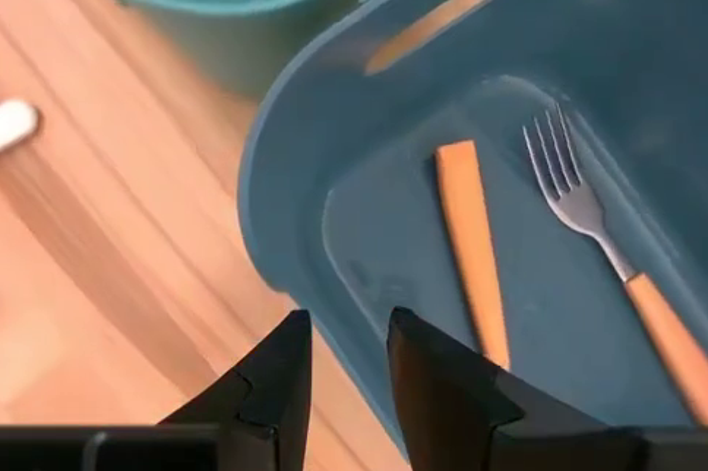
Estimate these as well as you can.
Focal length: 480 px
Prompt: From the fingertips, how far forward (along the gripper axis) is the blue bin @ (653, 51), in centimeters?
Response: ~10.5 cm

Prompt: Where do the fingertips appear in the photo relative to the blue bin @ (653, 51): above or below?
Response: below

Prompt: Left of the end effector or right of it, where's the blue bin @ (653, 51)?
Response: right

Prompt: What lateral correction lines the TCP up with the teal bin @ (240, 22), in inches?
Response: 1.1 in to the left

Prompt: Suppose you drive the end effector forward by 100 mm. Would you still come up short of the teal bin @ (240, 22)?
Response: no

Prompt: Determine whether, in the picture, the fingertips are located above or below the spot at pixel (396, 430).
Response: above

